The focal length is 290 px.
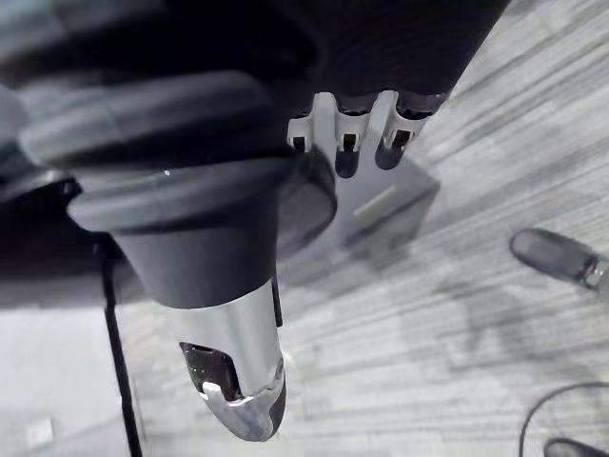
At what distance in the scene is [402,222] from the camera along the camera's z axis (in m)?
0.633

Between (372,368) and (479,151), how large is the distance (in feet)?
1.681

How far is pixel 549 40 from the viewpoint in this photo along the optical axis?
0.485 metres

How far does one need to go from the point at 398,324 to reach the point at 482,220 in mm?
272

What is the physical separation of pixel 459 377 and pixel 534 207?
0.344 m

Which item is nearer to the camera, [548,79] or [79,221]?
[79,221]

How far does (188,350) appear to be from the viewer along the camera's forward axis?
0.258ft

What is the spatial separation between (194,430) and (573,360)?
1206mm

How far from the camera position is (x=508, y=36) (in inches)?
20.47

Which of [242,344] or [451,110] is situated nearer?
[242,344]

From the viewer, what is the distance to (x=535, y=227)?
49.5 centimetres

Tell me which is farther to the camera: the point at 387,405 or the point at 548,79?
the point at 387,405

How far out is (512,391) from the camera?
0.509 meters

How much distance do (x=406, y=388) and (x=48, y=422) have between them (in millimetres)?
1460

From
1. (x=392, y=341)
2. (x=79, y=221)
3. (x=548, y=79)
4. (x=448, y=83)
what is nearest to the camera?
(x=79, y=221)

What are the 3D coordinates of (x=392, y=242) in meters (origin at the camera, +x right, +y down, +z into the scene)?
(0.212, 0.004, 0.645)

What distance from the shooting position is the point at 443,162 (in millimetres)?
581

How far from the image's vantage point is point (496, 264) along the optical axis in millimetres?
528

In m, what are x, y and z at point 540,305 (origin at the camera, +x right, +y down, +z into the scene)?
(0.414, 0.110, 0.488)

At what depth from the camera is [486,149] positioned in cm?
53.9

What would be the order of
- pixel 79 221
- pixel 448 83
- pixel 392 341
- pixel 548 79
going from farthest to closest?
pixel 392 341 → pixel 548 79 → pixel 448 83 → pixel 79 221

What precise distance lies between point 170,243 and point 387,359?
2.250ft

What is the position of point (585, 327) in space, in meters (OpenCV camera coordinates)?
(0.459, 0.138, 0.452)
